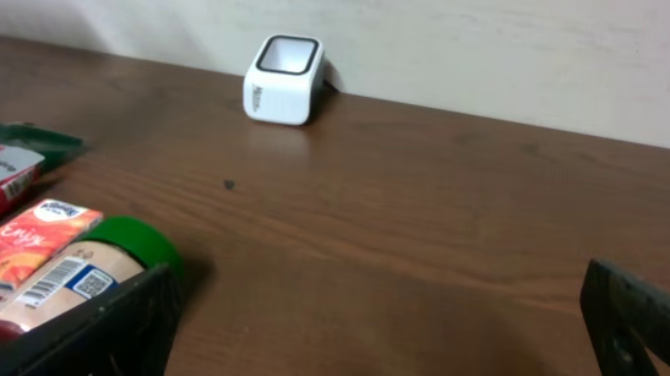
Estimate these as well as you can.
(1) does the tool need to go right to center on the barcode at x=67, y=267
Solution: no
(2) Estimate the left/right move needed to align the gripper with the orange box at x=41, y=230. Use inches.
Solution: It comes to 9.7 in left.
(3) Going 1.5 in along the direction the fingers point: short of the barcode at x=67, y=267 still?
Solution: yes
